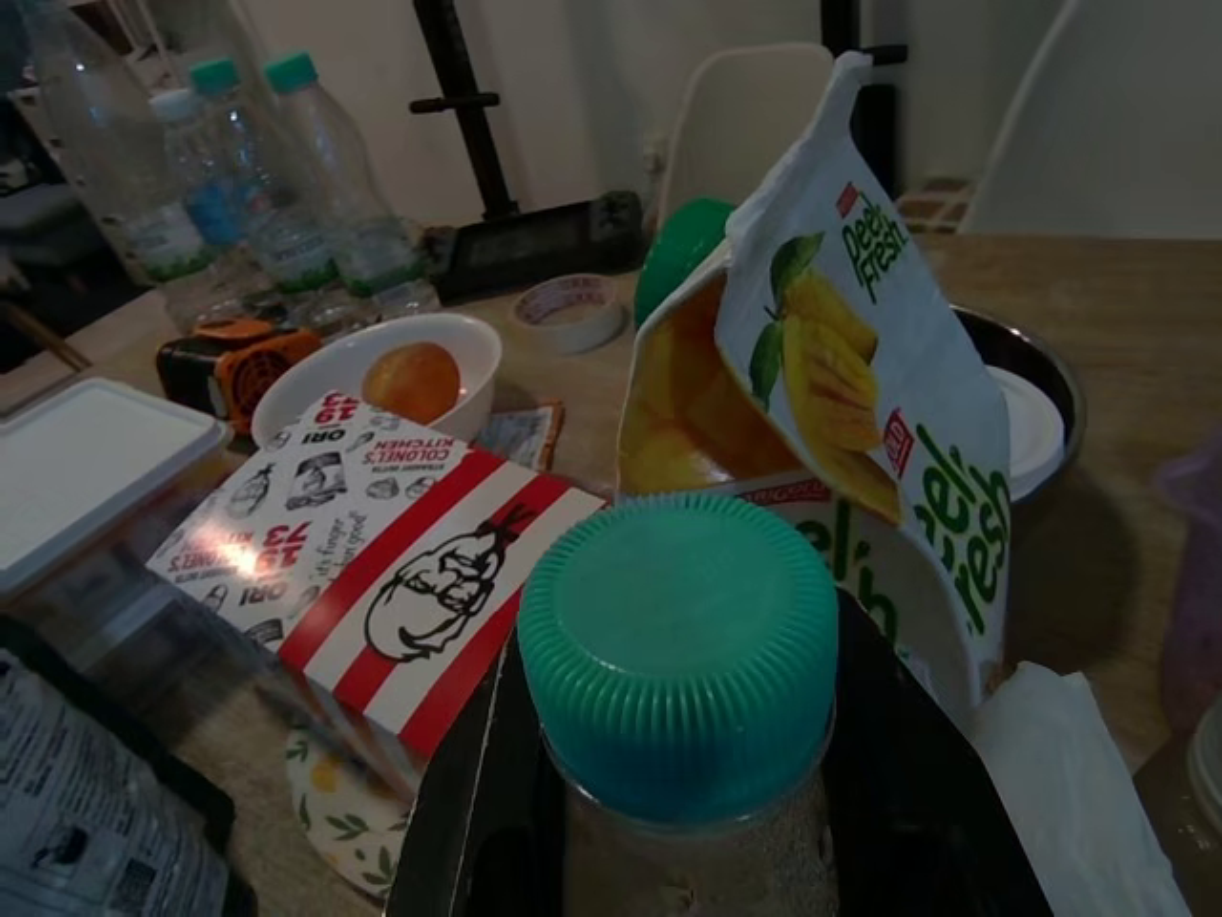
To reach the teal cap near <676, 619>, does the bottle need to go left or right, judging by the image?
Right.

Looking at the gripper camera image, is the teal cap near <676, 619> narrower than 64mm?
Yes.

Versus the bottle, is the teal cap near <676, 619> closer or farther in camera depth?
Closer.

